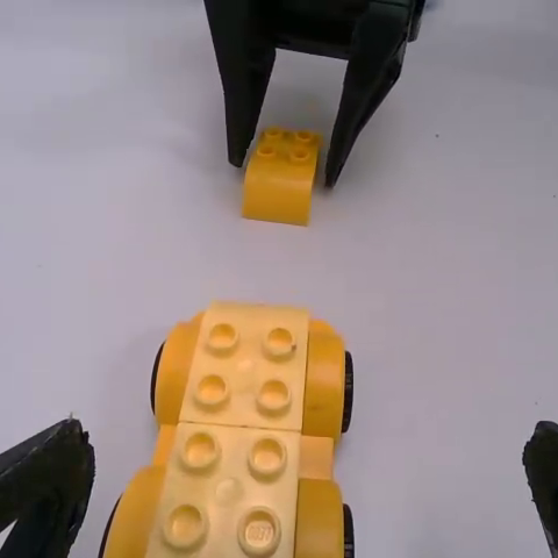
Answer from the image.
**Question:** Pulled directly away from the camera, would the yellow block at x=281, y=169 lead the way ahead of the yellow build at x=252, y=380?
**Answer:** Yes

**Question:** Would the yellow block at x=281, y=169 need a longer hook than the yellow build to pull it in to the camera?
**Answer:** Yes

